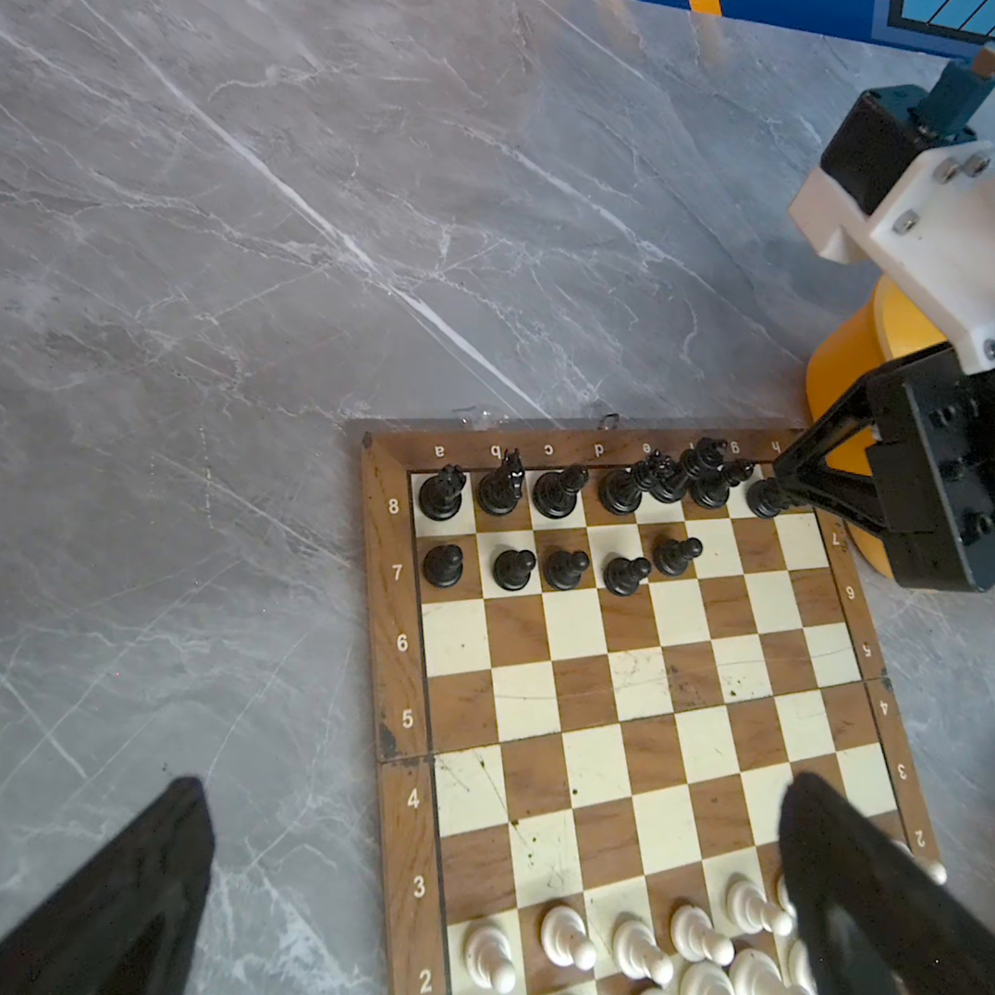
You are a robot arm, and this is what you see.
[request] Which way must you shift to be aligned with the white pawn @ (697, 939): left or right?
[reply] Right, no doubt.
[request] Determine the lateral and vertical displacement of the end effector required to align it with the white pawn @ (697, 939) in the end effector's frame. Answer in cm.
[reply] The in-plane displacement from the gripper axis to the white pawn @ (697, 939) amounts to 7.4 centimetres right and 16.0 centimetres down.
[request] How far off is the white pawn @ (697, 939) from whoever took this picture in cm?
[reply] I'd say 22.6 centimetres.
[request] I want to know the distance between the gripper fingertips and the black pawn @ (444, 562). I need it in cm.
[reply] 15.1 centimetres, roughly.
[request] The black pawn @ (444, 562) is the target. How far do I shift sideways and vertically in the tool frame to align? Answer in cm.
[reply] The in-plane displacement from the gripper axis to the black pawn @ (444, 562) amounts to 1.9 centimetres left and 5.6 centimetres down.
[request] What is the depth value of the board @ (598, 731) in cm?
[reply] The camera is 24.8 centimetres from the board @ (598, 731).
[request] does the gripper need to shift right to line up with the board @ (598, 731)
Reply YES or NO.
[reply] YES
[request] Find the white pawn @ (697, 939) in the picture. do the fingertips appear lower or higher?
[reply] The fingertips are higher in the picture.
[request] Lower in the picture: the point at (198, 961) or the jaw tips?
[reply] The point at (198, 961) is lower in the picture.
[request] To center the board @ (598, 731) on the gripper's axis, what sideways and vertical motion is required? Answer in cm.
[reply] In the gripper's own frame, pointing the fingers straight at the board @ (598, 731) calls for a shift of 4.2 centimetres right and 11.5 centimetres down.
